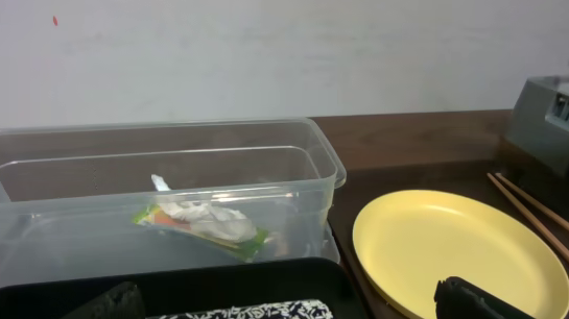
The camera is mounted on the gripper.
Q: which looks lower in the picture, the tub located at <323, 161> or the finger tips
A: The finger tips
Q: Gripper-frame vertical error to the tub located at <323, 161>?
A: Down: 4.6 centimetres
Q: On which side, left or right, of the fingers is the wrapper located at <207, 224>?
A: Left
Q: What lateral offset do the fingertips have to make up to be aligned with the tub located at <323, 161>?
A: Right: 3.1 centimetres
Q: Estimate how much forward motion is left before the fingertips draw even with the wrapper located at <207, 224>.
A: 14.5 centimetres
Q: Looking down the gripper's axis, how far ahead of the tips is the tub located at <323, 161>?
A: 20.4 centimetres
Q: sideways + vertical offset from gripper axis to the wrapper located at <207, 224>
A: Left: 6.1 centimetres, then down: 7.3 centimetres
